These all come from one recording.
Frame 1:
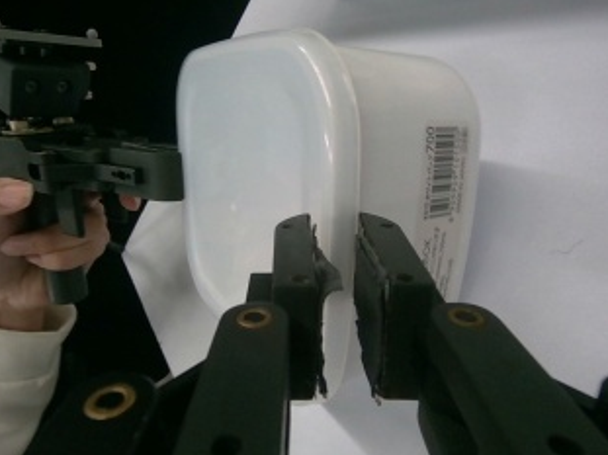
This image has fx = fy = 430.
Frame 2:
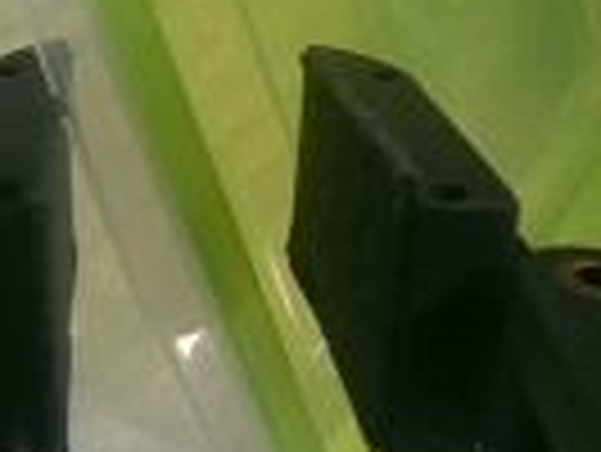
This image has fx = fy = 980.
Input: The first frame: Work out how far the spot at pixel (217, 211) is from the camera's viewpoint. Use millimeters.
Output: roughly 186 millimetres
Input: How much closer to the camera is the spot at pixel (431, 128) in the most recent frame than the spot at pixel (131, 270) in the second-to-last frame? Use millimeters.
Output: 371 millimetres
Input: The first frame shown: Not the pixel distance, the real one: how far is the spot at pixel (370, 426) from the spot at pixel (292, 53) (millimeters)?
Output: roughly 141 millimetres
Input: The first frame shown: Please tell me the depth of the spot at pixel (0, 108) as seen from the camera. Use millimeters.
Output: roughly 220 millimetres
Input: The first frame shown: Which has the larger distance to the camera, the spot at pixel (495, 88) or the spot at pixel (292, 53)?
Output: the spot at pixel (495, 88)
